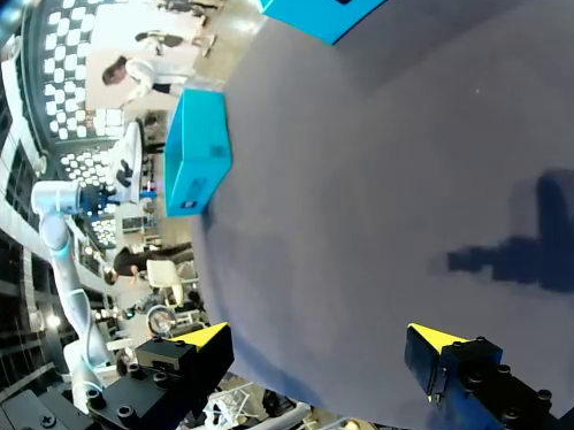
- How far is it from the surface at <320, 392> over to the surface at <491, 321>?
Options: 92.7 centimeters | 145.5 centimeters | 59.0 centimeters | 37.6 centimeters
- 37.6 centimeters
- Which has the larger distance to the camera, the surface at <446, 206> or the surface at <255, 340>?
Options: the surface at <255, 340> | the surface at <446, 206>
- the surface at <255, 340>
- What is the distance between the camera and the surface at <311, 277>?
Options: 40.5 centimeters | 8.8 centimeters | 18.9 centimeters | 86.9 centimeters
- 40.5 centimeters
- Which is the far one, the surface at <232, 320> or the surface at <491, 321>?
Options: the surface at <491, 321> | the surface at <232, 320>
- the surface at <232, 320>
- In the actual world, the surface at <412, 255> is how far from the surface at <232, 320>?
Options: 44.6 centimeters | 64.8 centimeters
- 64.8 centimeters
